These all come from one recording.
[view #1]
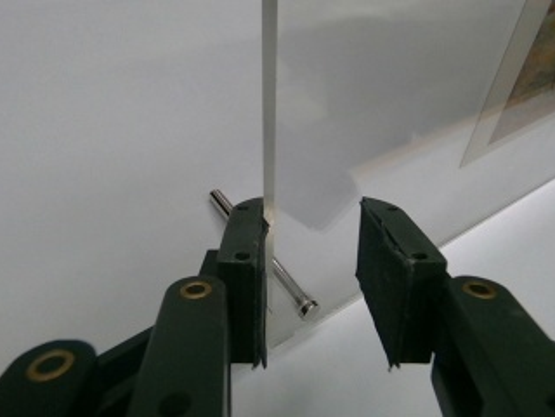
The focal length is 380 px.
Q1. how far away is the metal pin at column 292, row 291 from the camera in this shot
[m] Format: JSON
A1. {"answer_m": 0.093}

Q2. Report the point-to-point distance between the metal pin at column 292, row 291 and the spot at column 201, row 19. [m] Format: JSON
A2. {"answer_m": 0.219}

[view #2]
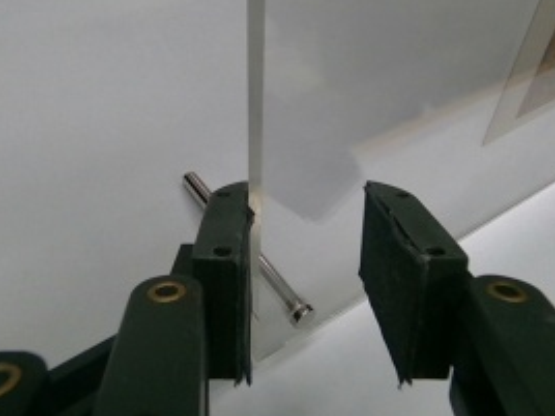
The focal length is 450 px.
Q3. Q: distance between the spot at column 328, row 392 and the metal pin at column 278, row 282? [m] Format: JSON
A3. {"answer_m": 0.058}

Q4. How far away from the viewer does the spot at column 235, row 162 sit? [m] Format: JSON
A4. {"answer_m": 0.175}

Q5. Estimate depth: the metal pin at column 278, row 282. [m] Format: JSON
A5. {"answer_m": 0.091}

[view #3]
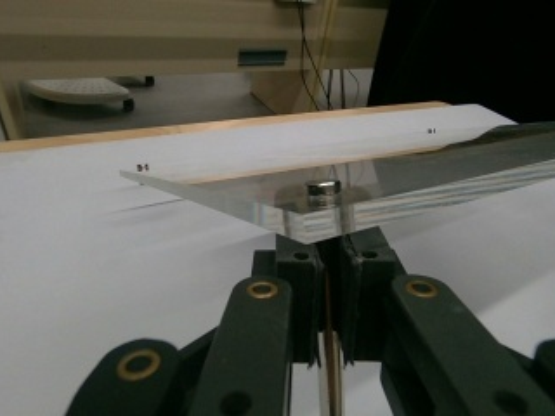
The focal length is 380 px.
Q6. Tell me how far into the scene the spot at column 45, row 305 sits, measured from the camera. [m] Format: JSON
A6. {"answer_m": 0.214}

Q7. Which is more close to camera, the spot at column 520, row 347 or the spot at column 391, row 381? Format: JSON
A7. {"answer": "spot at column 391, row 381"}

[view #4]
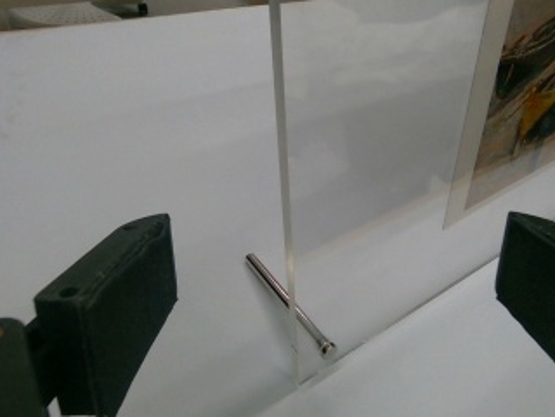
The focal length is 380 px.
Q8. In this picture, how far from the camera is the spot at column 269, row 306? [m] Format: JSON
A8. {"answer_m": 0.186}

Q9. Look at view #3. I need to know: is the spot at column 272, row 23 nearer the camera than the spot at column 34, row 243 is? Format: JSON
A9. {"answer": false}

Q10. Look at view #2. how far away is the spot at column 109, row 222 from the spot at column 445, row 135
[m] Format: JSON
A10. {"answer_m": 0.110}

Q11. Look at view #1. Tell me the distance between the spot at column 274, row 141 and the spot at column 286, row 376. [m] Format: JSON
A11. {"answer_m": 0.095}

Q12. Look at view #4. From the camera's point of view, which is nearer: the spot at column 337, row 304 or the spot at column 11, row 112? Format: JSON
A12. {"answer": "spot at column 337, row 304"}

